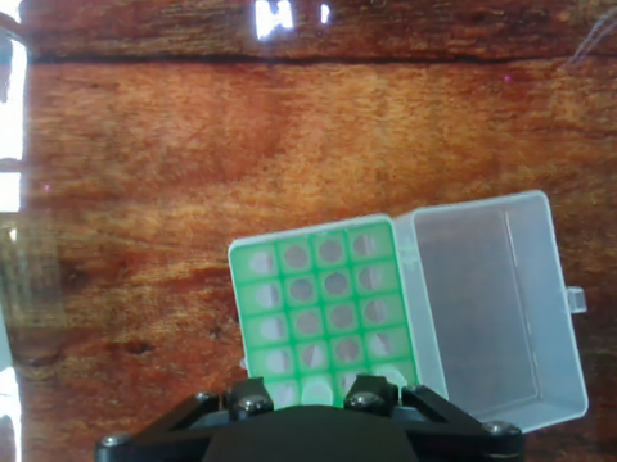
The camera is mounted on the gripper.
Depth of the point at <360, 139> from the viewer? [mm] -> 425mm
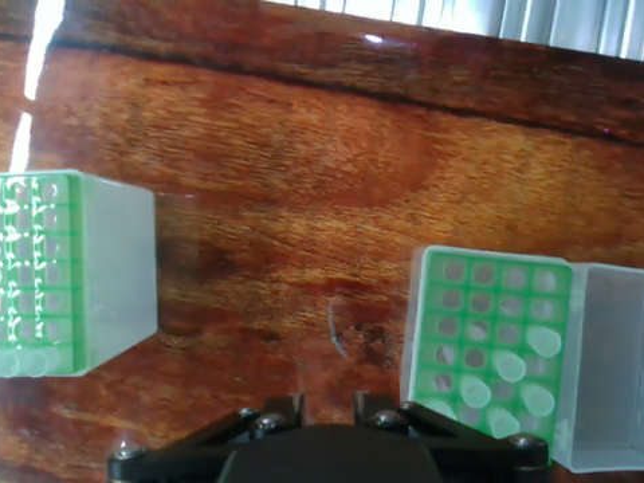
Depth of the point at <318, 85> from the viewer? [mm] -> 496mm
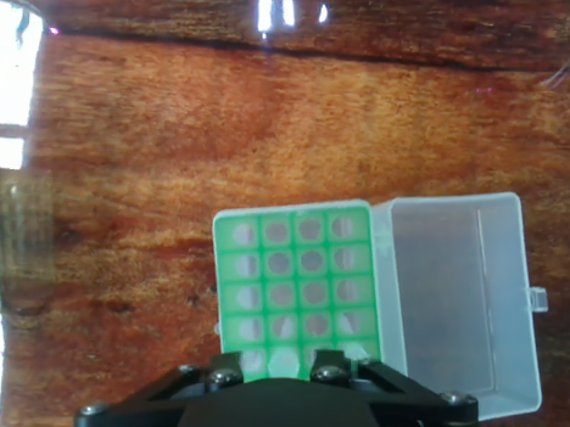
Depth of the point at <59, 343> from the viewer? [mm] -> 432mm
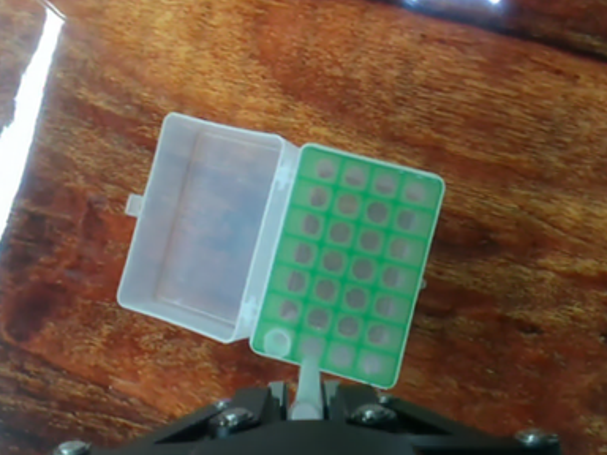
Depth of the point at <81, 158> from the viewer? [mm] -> 546mm
